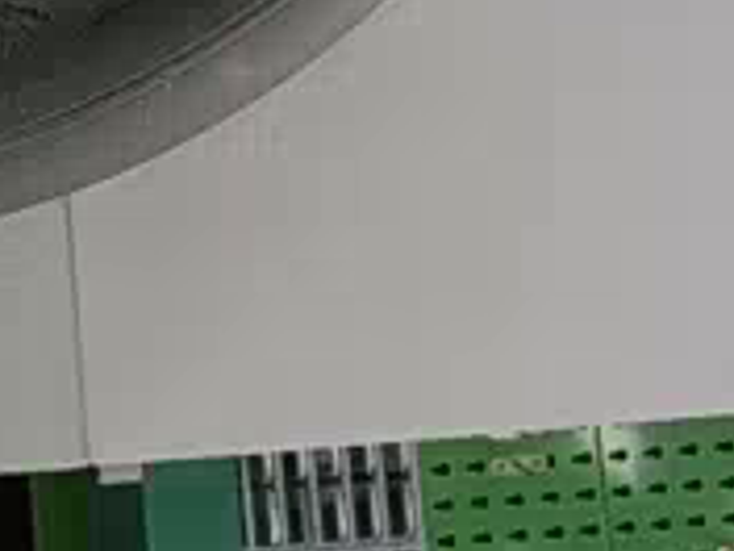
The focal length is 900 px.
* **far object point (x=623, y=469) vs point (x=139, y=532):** point (x=623, y=469)
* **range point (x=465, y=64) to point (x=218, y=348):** 17 centimetres
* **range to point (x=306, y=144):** 42 centimetres
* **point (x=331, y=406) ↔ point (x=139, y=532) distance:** 11 centimetres
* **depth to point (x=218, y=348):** 41 centimetres
